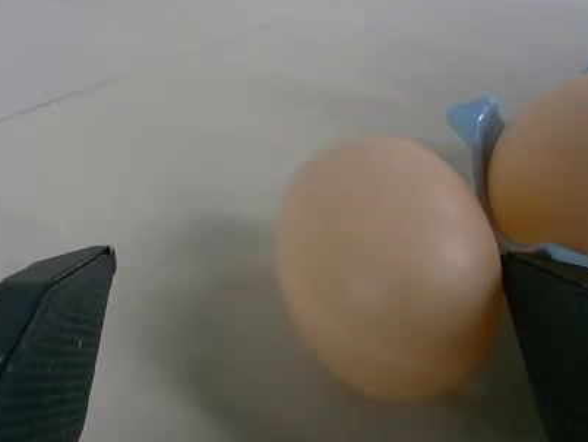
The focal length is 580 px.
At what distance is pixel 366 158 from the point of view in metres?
0.104

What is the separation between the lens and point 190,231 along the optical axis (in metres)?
0.133

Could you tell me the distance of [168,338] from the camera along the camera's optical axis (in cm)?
11.5

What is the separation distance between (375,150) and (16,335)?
0.067 meters

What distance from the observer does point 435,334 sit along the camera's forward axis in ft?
0.295

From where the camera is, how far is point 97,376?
0.108m

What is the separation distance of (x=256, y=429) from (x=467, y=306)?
4.4 centimetres

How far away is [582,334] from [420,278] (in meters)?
0.023

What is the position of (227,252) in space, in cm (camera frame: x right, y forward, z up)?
(-1.5, 12.9, -0.7)

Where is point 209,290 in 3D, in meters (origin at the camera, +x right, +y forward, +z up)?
(-0.018, 0.123, -0.015)

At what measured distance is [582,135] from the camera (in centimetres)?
10.4

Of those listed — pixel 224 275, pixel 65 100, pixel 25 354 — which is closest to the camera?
pixel 25 354

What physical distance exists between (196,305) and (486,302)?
0.058 metres

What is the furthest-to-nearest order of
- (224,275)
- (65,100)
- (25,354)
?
1. (65,100)
2. (224,275)
3. (25,354)

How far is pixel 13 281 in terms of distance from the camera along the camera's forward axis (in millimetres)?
75

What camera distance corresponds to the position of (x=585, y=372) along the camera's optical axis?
0.248 feet

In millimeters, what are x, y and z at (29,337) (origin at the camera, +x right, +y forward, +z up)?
(-31, 65, -14)

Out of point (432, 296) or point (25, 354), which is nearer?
point (25, 354)

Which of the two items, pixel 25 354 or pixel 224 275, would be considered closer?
pixel 25 354

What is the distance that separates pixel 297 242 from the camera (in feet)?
0.332

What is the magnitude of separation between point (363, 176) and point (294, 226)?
15 mm
